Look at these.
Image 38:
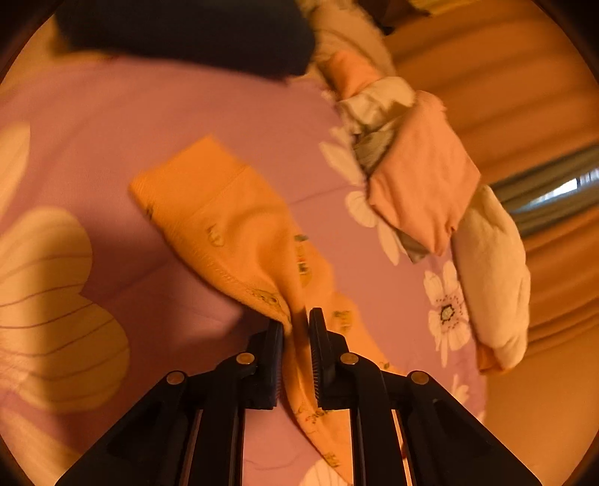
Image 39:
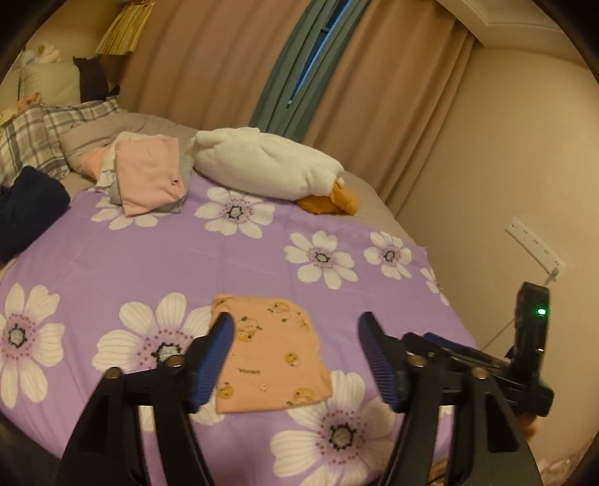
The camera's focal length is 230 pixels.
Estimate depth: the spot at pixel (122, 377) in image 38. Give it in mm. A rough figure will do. 72 mm.
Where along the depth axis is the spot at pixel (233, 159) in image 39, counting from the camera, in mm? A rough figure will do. 644 mm.
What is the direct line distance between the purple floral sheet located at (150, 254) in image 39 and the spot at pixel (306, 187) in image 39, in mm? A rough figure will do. 511 mm.
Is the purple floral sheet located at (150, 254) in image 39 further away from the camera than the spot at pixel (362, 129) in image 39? No.
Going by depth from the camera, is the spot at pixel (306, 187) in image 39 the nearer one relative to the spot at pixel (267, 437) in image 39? No.
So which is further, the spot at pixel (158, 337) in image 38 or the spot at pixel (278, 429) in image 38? The spot at pixel (278, 429) in image 38.
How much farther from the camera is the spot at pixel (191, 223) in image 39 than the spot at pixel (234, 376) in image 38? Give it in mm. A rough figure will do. 525 mm.
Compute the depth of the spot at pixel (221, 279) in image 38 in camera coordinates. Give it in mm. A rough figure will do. 112 mm.
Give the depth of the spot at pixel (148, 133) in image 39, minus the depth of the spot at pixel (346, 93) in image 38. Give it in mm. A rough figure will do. 510 mm.
